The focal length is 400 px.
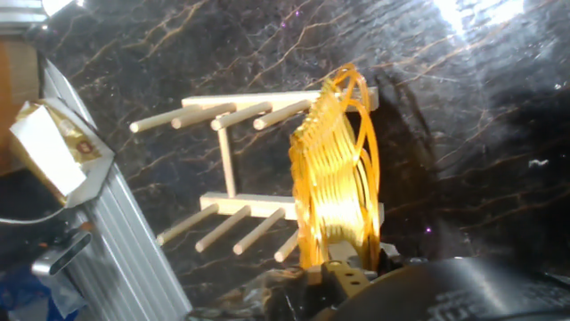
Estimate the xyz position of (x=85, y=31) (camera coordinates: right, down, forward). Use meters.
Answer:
(-0.250, -0.160, 0.493)

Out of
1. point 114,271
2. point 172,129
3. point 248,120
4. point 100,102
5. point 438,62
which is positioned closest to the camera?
point 438,62

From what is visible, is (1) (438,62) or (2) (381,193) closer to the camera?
(1) (438,62)

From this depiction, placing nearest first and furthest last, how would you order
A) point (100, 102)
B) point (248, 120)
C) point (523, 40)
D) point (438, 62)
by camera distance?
point (523, 40) → point (438, 62) → point (248, 120) → point (100, 102)

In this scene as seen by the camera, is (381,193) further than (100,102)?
No

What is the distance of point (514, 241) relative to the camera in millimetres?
363

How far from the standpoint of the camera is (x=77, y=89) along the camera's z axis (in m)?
0.53

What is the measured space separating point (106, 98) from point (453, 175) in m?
0.42

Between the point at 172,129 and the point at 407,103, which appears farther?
the point at 172,129

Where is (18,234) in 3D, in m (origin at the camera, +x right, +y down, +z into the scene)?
(-0.359, 0.093, 0.531)

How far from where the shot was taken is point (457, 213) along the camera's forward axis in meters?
0.38

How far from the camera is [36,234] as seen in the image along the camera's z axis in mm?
538

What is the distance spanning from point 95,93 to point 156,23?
138 millimetres

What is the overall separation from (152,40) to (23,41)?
187 mm

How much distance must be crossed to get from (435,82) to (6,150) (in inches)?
21.56

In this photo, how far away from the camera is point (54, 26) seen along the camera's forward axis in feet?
1.67

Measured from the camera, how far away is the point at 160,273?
1.871 feet

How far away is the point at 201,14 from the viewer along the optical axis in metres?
0.42

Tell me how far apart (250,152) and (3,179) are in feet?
1.21

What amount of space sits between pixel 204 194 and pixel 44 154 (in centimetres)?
21.3

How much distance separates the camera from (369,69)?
369mm

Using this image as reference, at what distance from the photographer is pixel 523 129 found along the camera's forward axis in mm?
334

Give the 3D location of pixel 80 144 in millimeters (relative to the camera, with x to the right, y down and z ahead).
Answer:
(-263, -23, 507)
